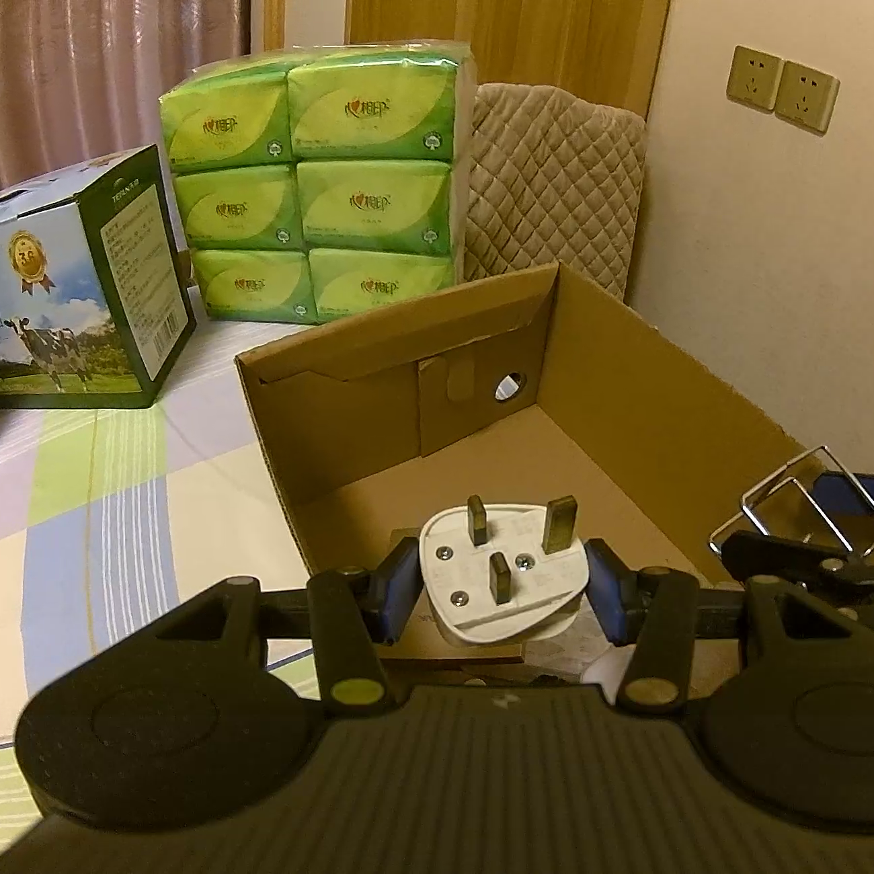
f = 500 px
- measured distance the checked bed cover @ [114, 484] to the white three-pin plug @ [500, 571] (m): 0.352
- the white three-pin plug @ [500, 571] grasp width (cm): 4.5
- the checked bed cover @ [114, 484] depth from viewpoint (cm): 30.1
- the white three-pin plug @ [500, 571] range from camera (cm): 12.0
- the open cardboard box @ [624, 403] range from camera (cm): 31.8
